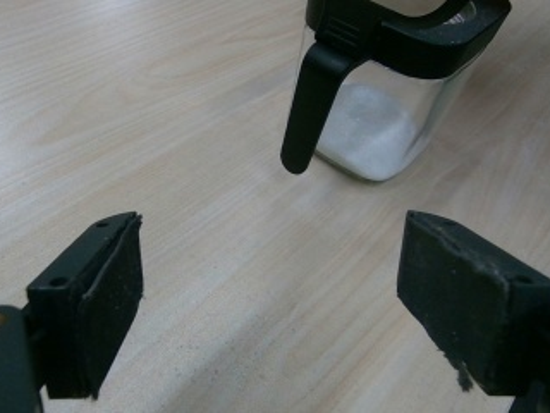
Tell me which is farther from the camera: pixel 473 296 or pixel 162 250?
pixel 162 250

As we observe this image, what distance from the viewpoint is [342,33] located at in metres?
0.148

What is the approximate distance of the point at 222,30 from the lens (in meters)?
0.299

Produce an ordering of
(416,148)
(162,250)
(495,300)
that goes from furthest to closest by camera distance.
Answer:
(416,148)
(162,250)
(495,300)

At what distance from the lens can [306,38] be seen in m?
0.177

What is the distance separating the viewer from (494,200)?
0.215 m

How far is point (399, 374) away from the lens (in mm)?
148

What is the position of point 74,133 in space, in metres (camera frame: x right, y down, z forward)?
(-0.116, -0.042, 0.206)

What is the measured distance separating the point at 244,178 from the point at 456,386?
131 millimetres

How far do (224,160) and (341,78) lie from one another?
0.273 feet

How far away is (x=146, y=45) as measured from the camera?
0.893 ft

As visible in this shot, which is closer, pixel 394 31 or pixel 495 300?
pixel 495 300

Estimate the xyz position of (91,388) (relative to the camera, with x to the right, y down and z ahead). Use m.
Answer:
(-0.035, 0.034, 0.067)

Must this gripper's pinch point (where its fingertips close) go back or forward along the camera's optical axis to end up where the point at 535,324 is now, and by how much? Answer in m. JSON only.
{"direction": "back", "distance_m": 0.045}

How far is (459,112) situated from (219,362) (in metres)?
0.228

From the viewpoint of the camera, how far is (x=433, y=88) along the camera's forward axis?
6.83 inches

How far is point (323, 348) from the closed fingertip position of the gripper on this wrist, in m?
0.064

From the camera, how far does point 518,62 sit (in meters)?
0.321

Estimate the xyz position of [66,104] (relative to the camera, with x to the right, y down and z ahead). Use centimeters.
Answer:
(-13.0, -6.4, 22.0)

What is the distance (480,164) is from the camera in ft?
0.764

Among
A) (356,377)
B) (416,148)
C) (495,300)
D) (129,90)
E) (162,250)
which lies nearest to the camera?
(495,300)

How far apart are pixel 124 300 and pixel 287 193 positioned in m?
0.125

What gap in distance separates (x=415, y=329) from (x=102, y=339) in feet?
0.428

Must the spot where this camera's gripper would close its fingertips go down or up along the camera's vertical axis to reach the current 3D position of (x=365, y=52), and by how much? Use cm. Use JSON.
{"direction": "up", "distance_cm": 6.8}

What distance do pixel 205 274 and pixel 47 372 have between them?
9.9 centimetres

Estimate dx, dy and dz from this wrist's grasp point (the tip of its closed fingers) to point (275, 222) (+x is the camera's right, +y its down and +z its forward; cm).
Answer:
(0.0, 0.1, 7.1)
